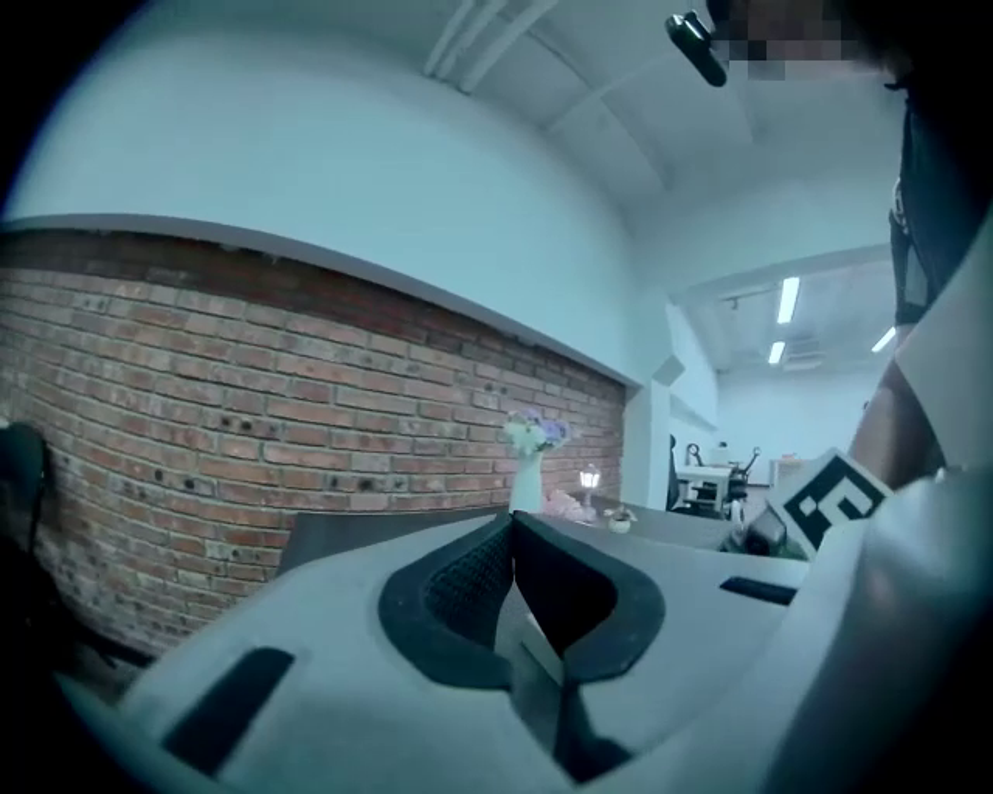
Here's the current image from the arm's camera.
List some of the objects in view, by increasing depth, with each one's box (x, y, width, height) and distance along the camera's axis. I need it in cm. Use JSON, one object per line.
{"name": "small potted plant", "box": [604, 506, 34, 27], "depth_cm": 61.0}
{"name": "white vase", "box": [510, 453, 33, 60], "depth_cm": 63.4}
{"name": "purple flower bouquet", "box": [504, 408, 67, 49], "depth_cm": 63.7}
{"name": "small lantern lamp", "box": [580, 464, 20, 45], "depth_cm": 78.9}
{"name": "black chair", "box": [687, 444, 34, 72], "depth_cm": 174.8}
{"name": "white desk", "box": [676, 465, 56, 45], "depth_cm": 199.8}

